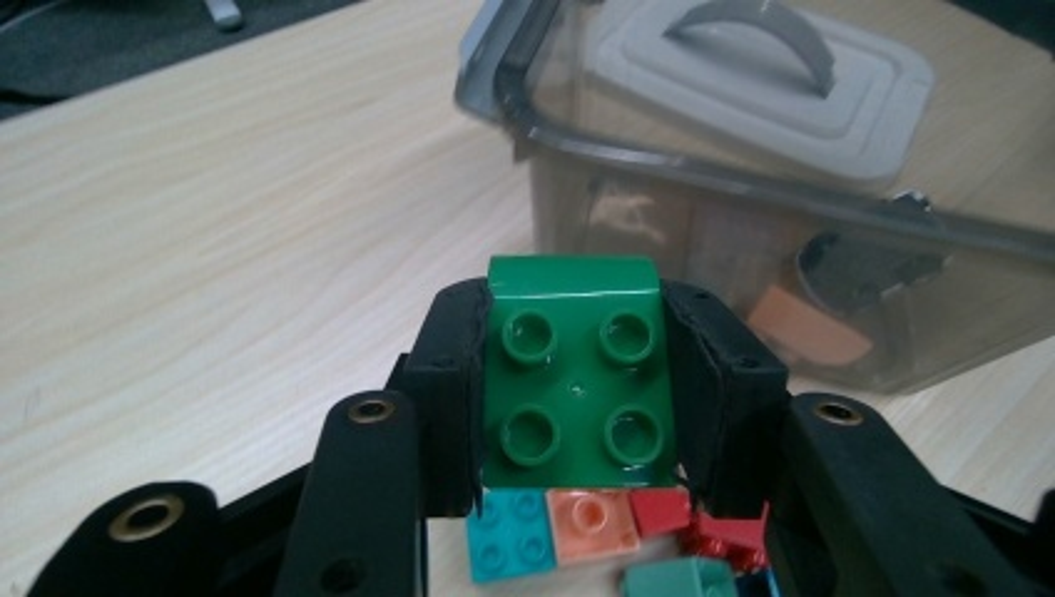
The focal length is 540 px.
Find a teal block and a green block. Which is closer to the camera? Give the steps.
Teal block: pixel (511, 538), depth ≈ 20.6 cm
Green block: pixel (576, 379), depth ≈ 9.8 cm
Comparison: 9.8 < 20.6
Closer to the camera: green block
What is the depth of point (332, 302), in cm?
28.2
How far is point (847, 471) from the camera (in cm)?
6.0
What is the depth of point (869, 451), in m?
0.06
